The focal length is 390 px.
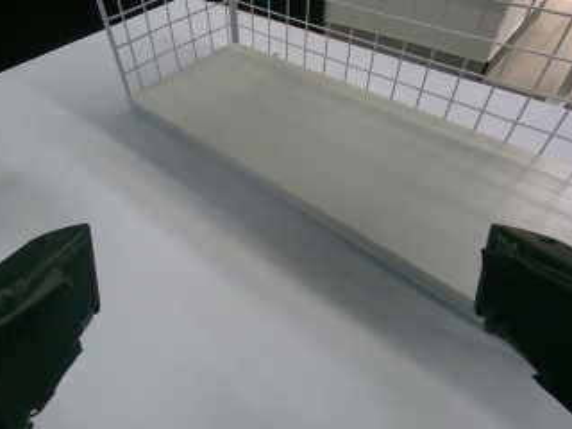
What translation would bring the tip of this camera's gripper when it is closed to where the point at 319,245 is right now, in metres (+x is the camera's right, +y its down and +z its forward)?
(0.024, 0.015, 0.161)

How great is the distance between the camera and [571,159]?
325 millimetres

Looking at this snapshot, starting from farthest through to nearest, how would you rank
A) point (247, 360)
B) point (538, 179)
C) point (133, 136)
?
point (133, 136)
point (538, 179)
point (247, 360)

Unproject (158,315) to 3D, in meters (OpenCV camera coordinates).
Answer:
(-0.080, 0.064, 0.238)

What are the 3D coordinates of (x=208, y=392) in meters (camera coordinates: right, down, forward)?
(-0.043, 0.097, 0.209)

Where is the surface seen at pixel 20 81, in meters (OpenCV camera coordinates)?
(-0.310, -0.156, 0.426)

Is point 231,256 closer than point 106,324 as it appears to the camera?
No

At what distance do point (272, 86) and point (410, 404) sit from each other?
0.295 m

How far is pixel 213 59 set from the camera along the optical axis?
42.1 centimetres

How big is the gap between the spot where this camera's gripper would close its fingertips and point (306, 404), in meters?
0.133

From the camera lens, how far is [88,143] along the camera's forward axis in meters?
0.347

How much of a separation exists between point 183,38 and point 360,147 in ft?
0.995

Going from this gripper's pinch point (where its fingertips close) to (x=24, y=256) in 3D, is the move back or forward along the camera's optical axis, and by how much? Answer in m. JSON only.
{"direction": "back", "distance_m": 0.044}

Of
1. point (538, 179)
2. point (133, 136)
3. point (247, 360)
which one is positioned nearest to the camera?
point (247, 360)

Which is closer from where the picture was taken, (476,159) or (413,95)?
(476,159)

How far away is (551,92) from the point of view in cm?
153.8

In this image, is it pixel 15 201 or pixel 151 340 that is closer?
pixel 151 340

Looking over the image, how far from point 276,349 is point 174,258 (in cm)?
9.5

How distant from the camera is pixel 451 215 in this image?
10.66 inches

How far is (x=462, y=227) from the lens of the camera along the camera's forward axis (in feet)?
0.866

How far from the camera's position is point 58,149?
0.342 metres

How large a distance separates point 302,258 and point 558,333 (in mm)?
197

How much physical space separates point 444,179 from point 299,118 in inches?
5.10

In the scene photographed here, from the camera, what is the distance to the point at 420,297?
0.247m

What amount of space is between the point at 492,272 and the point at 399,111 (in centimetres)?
28.9

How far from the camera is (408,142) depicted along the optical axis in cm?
32.4

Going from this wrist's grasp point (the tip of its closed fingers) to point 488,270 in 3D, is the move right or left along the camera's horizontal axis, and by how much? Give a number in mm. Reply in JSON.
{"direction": "right", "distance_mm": 45}
